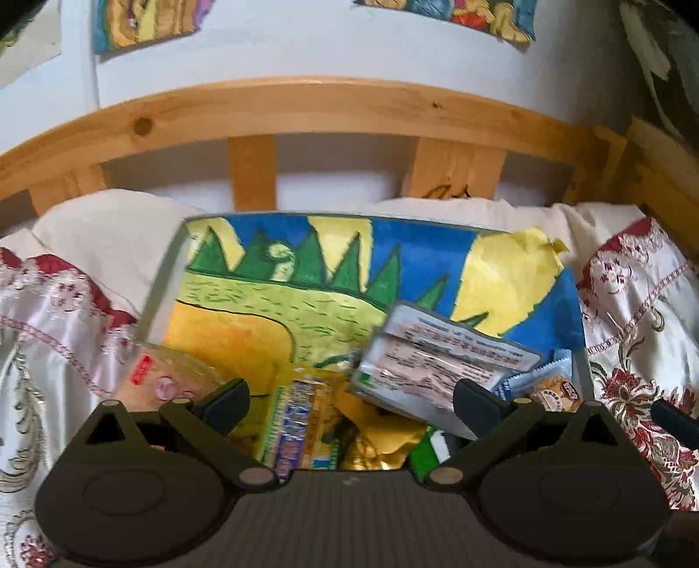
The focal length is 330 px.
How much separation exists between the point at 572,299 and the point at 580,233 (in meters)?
0.109

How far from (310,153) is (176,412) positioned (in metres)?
0.299

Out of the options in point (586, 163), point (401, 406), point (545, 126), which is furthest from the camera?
point (586, 163)

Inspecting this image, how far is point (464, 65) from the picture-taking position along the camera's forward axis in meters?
0.299

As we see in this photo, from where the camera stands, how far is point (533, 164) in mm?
363

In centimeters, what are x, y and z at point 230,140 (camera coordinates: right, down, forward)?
(-11.6, -15.6, 26.5)

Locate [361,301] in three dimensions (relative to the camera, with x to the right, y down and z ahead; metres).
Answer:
(0.007, -0.002, 0.269)

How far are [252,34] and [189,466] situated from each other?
37.1 cm

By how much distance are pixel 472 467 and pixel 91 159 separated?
38.3 cm

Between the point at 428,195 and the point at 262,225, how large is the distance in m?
0.193

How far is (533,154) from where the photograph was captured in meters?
0.328

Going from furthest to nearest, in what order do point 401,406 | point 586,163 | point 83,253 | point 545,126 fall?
point 586,163, point 545,126, point 83,253, point 401,406

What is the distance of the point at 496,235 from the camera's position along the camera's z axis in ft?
0.898

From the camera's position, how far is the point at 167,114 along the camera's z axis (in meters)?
0.226

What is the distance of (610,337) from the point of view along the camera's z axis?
242 millimetres

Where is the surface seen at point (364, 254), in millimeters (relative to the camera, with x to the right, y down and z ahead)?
(11, -44, 282)

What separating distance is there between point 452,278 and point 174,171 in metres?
0.296

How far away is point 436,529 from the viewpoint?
1.72 inches

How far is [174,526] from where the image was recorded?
39 mm

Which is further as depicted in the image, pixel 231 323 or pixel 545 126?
pixel 545 126

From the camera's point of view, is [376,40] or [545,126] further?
[545,126]

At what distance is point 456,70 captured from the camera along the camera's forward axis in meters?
0.303

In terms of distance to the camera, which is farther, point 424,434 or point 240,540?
point 424,434
